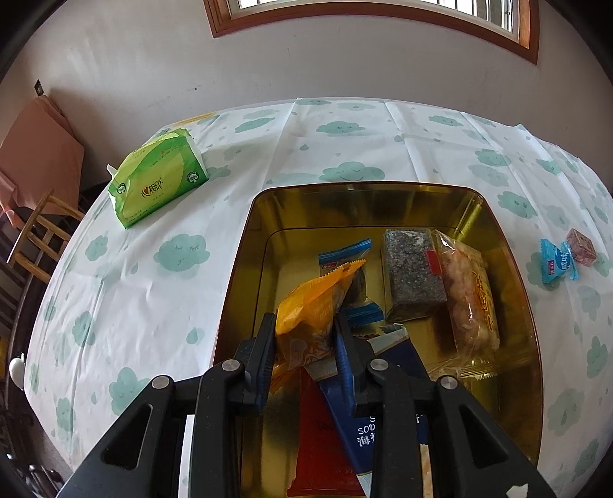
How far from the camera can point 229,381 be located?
0.064m

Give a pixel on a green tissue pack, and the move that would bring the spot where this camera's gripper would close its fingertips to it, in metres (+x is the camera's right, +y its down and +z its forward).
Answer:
(159,178), offset (-0.174, -0.132, 0.101)

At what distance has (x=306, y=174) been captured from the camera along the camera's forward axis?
0.248 meters

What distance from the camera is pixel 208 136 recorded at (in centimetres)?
35.9

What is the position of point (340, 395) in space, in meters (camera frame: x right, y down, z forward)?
(0.017, 0.068, 0.103)

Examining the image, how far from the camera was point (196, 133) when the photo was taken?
1.260ft

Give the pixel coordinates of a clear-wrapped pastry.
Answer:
[471, 299]

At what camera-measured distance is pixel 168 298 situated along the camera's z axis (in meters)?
0.185

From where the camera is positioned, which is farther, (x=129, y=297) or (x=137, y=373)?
(x=129, y=297)

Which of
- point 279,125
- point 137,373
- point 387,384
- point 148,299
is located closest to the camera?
point 387,384

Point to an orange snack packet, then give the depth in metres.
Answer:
(314, 307), 0.095 metres

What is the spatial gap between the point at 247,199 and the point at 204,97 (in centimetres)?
115.1

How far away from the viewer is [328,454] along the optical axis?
0.098 m

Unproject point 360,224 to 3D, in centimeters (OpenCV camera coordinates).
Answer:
(4.6, -3.0, 19.1)

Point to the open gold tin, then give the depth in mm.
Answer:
(245, 268), 145 mm

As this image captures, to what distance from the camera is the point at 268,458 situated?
109 millimetres

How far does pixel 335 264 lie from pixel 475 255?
0.351ft

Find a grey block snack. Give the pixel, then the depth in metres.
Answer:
[412, 276], 0.136 metres

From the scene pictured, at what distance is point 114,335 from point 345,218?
247mm

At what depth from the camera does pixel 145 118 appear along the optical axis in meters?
1.021

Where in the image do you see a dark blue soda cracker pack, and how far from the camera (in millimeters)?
(368, 421), 93 millimeters

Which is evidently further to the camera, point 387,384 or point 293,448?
point 293,448

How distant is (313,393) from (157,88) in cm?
152.6
